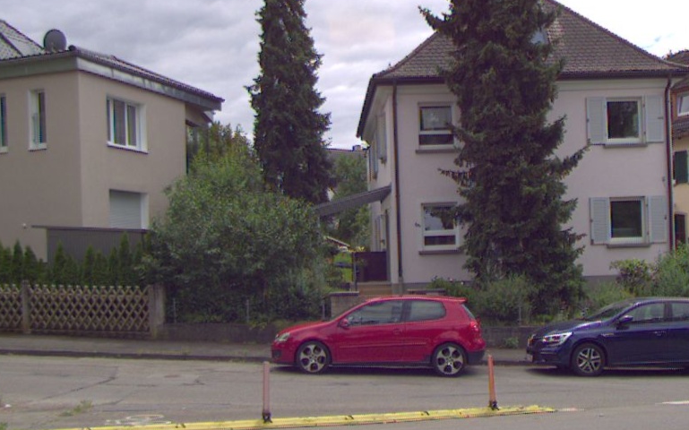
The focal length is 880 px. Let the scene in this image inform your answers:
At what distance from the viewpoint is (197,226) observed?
67.8 feet

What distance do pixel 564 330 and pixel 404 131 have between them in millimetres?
10355

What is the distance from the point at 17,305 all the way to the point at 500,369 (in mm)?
12247

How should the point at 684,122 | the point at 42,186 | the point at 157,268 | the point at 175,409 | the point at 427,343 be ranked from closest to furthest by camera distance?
the point at 175,409
the point at 427,343
the point at 157,268
the point at 42,186
the point at 684,122

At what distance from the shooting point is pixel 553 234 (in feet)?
73.2

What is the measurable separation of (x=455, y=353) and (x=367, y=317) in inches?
70.4

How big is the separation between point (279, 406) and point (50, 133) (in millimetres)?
17476

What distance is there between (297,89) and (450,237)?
1043 centimetres

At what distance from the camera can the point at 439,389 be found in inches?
509

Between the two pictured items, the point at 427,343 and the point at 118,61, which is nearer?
the point at 427,343

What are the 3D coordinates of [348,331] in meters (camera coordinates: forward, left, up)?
(16.61, -0.09, -2.12)

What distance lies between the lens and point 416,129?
28023mm

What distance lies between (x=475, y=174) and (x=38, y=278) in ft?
36.6

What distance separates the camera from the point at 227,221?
21381 mm

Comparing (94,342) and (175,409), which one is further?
(94,342)

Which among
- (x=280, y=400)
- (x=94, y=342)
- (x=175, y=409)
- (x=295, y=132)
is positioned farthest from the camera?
(x=295, y=132)

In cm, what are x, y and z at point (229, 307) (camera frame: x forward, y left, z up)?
(2115, 275, -215)

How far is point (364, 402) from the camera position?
420 inches

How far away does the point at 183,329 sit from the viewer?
67.9 feet

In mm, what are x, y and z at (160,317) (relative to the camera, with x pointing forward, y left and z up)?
(20815, 4334, -2345)

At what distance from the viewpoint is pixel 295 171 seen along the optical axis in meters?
33.5

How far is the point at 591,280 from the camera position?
2092 cm

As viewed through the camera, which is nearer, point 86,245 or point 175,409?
point 175,409
